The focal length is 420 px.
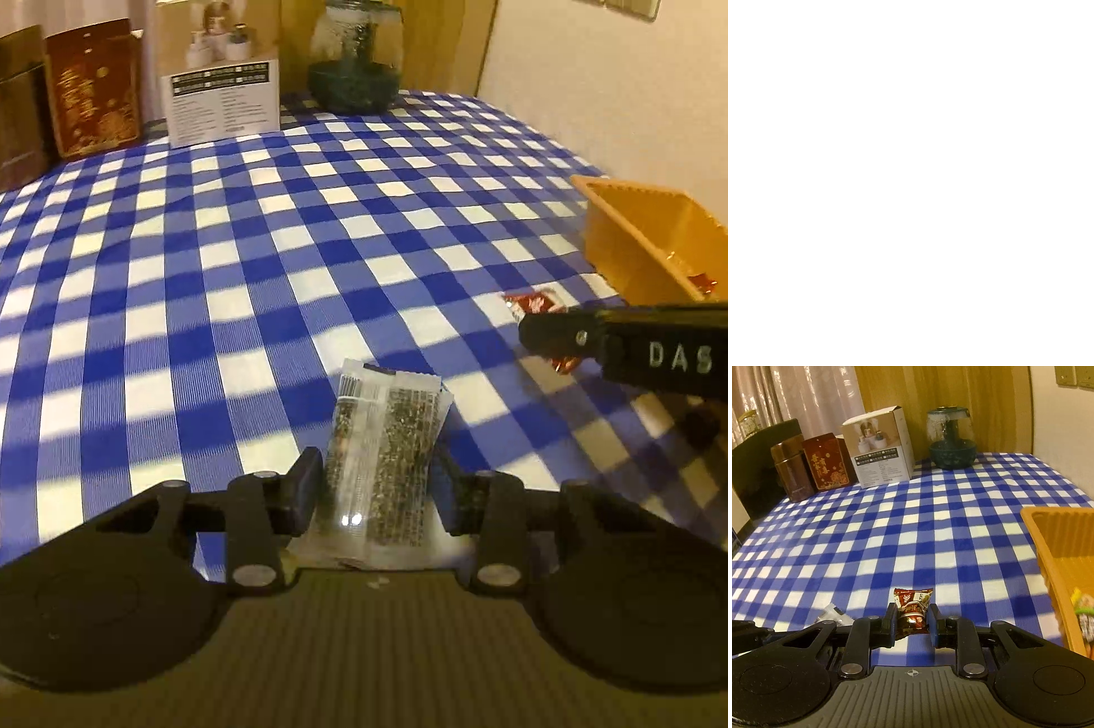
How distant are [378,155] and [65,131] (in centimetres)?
37.7

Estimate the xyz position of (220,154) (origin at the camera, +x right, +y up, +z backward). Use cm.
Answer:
(-15.3, 22.1, -38.5)

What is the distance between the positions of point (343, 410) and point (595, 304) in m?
0.23

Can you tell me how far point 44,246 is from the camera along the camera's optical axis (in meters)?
0.27

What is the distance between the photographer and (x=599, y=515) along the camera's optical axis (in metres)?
0.08

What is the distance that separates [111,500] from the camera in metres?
0.16

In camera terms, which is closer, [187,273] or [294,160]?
[187,273]

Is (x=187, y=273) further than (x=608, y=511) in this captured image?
Yes

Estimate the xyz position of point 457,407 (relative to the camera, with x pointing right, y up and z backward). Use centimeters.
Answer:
(4.8, -2.2, -21.2)

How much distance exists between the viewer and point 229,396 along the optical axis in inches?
8.08

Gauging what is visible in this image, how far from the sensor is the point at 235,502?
87mm

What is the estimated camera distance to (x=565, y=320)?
15.2 cm

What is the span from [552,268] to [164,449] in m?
0.30

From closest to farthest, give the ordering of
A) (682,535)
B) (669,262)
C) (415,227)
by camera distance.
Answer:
1. (682,535)
2. (669,262)
3. (415,227)

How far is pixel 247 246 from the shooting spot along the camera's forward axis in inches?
11.29

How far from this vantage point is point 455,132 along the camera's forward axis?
0.48 metres

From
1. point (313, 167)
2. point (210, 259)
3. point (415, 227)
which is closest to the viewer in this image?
point (210, 259)

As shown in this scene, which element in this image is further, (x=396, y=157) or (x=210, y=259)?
(x=396, y=157)

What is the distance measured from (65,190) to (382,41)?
41.7 cm

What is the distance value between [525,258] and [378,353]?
163 mm

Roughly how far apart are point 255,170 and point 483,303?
0.25 m

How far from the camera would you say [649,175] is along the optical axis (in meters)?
0.41

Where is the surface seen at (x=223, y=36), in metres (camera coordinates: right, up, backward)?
(-0.150, 0.340, -0.319)
